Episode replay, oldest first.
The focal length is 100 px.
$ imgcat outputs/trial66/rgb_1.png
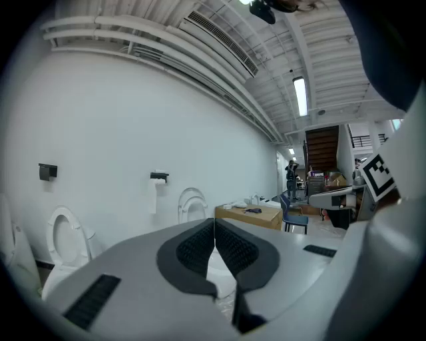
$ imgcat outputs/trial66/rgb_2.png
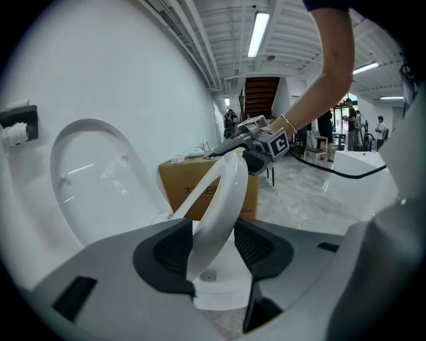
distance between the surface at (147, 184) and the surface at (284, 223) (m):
1.24
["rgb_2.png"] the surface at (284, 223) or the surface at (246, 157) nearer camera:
surface at (246, 157)
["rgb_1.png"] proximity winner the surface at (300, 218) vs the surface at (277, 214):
surface at (277, 214)
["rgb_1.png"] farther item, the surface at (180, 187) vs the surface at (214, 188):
surface at (214, 188)
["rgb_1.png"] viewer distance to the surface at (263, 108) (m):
2.21
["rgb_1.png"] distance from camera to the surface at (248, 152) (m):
2.22
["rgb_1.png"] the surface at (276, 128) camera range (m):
2.54
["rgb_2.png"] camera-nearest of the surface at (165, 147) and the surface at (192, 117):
surface at (165, 147)
